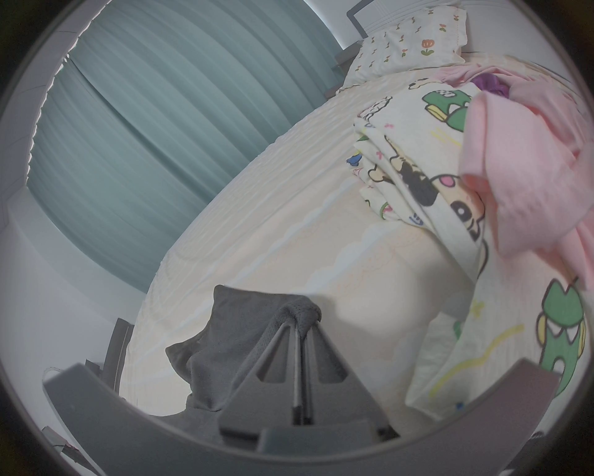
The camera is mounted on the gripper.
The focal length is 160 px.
What's the distance to the spot at x=346, y=337 from the camera position? No need to be exact.
0.09m from the camera.
I'm trying to figure out if the spot at x=210, y=164 or the spot at x=393, y=316 is closer to the camera. Which?
The spot at x=393, y=316 is nearer the lens.
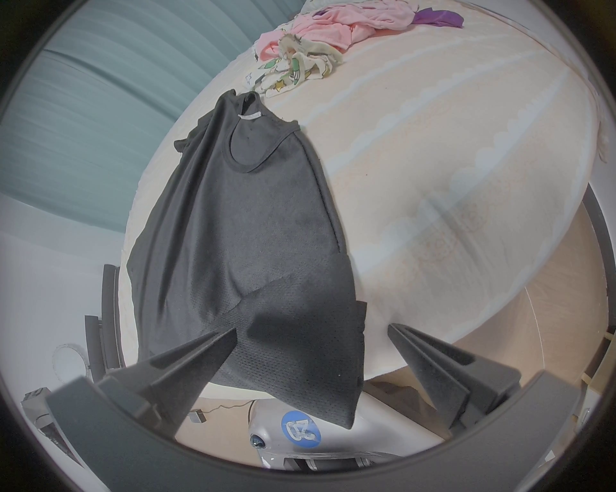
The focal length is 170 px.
What's the distance to the spot at x=201, y=177 from the camera position? No need to be exact.
0.22m from the camera.
I'm trying to figure out if the spot at x=175, y=265 or the spot at x=192, y=124 is closer to the camera. Which?
The spot at x=175, y=265 is nearer the lens.
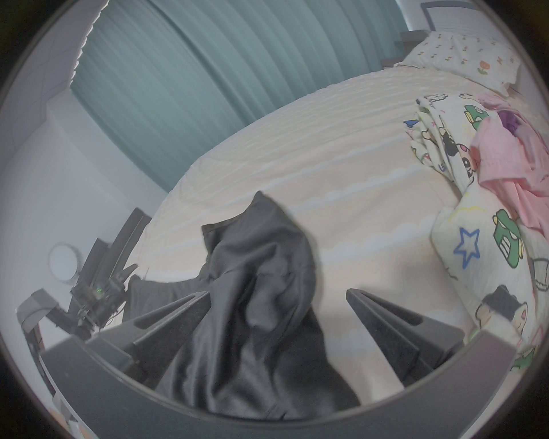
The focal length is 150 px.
What's the distance to the spot at x=141, y=187 from the camera position? No need to be exact.
1.68m from the camera.
I'm trying to figure out if the spot at x=272, y=166 or the spot at x=365, y=337 is closer to the camera. Which?
The spot at x=365, y=337 is nearer the lens.
